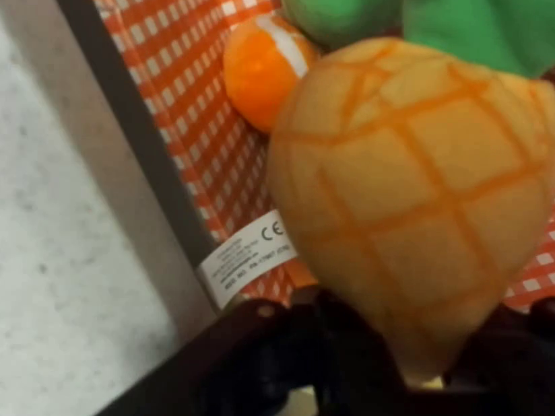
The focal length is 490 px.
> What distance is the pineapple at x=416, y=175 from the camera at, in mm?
approx. 107 mm
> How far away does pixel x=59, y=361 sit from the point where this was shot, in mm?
approx. 122 mm
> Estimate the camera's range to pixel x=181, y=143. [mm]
approx. 150 mm
